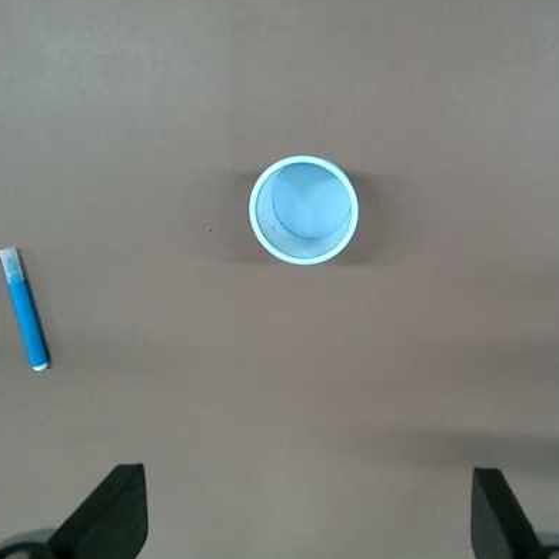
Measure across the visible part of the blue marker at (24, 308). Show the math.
Physical size ~ 13.0 cm
Opposite edges: (8, 249), (41, 369)
Size in the image = sqrt((41 - 8)**2 + (369 - 249)**2) = 124 px
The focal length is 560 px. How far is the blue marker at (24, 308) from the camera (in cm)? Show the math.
Depth = focal length * physical size / size in the image = 560 * 13.0 / 124 = 58.7 cm
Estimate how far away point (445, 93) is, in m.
0.528
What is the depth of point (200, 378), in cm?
60.0
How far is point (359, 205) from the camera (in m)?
0.554
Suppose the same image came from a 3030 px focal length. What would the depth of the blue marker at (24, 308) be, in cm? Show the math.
Depth = focal length * physical size / size in the image = 3030 * 13.0 / 124 = 317.7 cm
